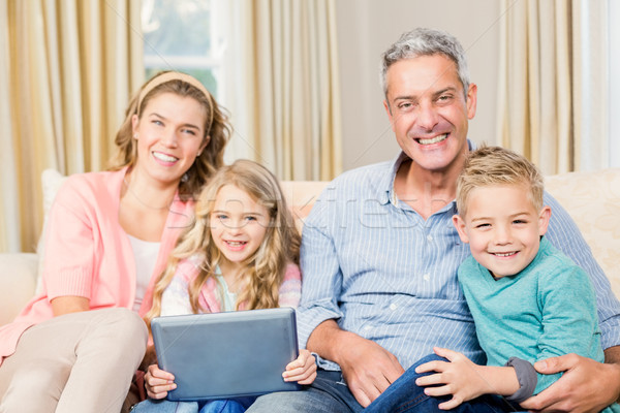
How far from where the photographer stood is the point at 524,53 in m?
2.57

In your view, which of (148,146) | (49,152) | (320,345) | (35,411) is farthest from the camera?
(49,152)

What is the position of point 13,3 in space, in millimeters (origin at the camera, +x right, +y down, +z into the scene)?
(-1098, -753, 2369)

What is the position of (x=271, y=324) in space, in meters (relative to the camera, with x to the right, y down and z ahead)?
(-0.07, 0.23, 1.24)

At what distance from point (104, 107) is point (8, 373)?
1468 mm

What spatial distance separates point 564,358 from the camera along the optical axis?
114 centimetres

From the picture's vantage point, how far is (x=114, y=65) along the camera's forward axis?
254cm

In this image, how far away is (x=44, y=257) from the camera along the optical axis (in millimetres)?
1736

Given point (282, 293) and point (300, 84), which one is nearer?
point (282, 293)

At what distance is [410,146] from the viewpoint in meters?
1.50

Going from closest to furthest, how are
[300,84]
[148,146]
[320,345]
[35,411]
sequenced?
[35,411] → [320,345] → [148,146] → [300,84]

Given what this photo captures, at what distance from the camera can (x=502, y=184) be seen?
124 cm

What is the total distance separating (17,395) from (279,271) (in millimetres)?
684

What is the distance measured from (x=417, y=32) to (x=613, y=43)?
1.26 meters

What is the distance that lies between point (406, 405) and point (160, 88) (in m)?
1.11

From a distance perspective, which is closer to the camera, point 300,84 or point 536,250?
point 536,250

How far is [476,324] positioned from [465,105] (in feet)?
1.70

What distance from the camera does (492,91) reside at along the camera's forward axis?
8.92ft

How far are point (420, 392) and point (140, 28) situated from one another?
197 cm

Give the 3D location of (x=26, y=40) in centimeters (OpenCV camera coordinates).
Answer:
(-106, -62, 238)

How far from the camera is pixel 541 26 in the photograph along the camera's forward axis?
2.51 metres

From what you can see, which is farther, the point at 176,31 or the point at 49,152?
the point at 176,31

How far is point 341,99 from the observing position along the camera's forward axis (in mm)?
3074
